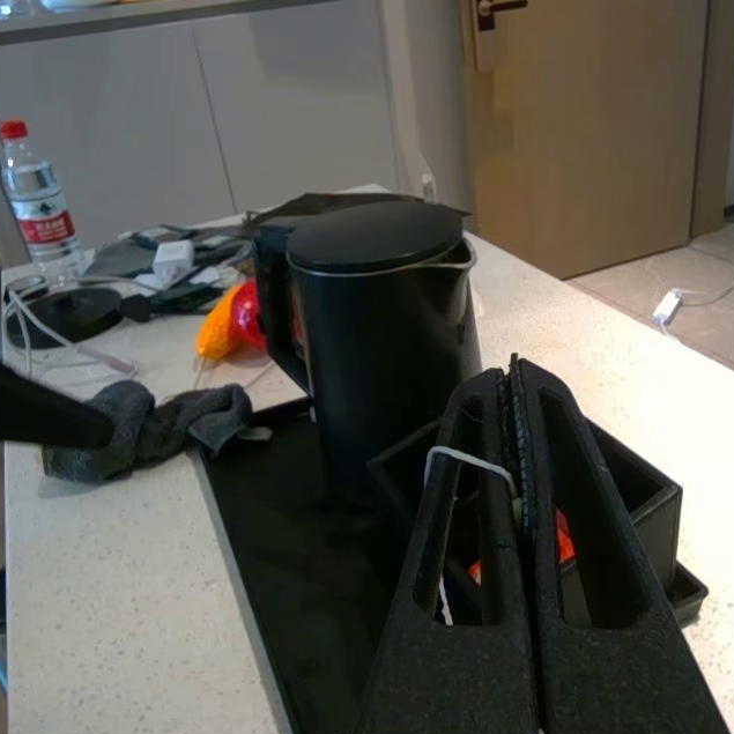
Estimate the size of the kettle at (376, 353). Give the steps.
Actual span ≈ 16.7 cm
Edge pixels: (356, 206), (390, 445)
Apparent span = √((390 - 356)² + (445 - 206)²) = 241 px
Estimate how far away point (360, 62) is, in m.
2.001
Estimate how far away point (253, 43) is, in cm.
186.8
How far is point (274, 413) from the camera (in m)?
0.648
